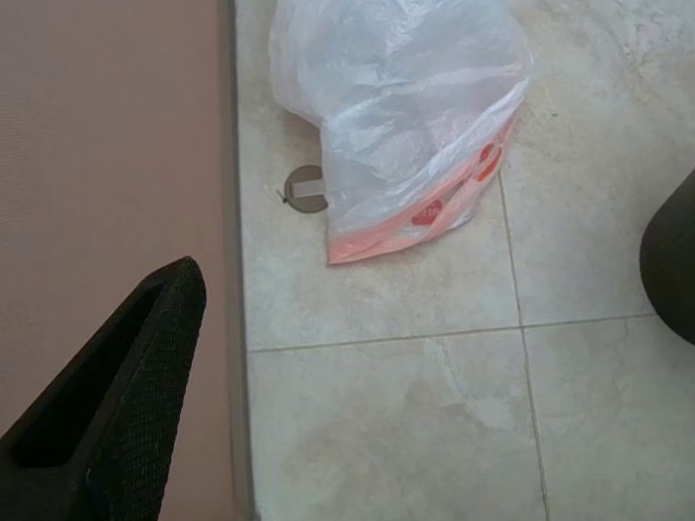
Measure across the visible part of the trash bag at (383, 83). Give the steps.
Real span ≈ 26.2 cm
Opposite edges: (293, 113), (523, 38)
Span in the image = sqrt((523 - 293)^2 + (113 - 38)^2) = 242 px
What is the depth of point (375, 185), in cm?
65.4
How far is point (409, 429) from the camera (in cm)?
65.2
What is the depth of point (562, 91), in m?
0.77
